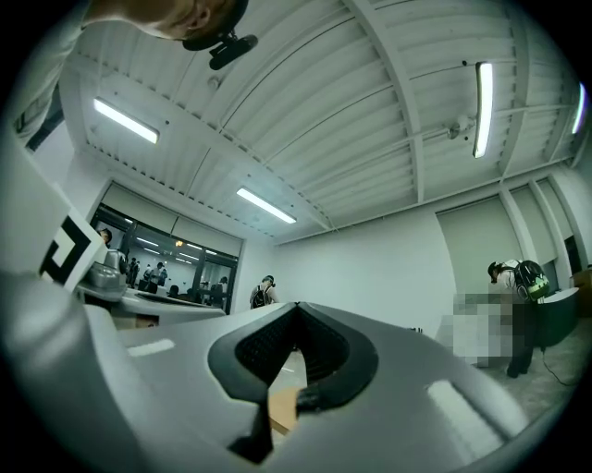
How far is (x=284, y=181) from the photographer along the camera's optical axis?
6.908ft

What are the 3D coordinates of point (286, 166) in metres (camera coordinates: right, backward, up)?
(-0.165, -1.848, 0.927)

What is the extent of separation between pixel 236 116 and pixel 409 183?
2.592 meters

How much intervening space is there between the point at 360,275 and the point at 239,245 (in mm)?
3012

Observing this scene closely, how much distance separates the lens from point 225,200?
260.6cm

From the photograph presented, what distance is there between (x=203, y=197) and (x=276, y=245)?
2375 millimetres

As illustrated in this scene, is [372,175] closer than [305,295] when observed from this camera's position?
Yes

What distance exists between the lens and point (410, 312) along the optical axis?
1620 mm

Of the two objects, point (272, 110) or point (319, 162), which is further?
point (319, 162)

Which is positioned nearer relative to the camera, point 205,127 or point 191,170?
point 205,127

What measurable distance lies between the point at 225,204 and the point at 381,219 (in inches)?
125.35

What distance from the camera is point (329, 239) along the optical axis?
3.117 metres

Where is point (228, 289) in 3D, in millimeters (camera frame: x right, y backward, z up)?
(-1766, -3171, -1438)

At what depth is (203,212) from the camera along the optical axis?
2801 millimetres

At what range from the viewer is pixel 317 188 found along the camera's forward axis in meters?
2.207

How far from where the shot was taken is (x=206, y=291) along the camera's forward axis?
279.5 cm

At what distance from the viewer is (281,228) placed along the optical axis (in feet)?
11.726
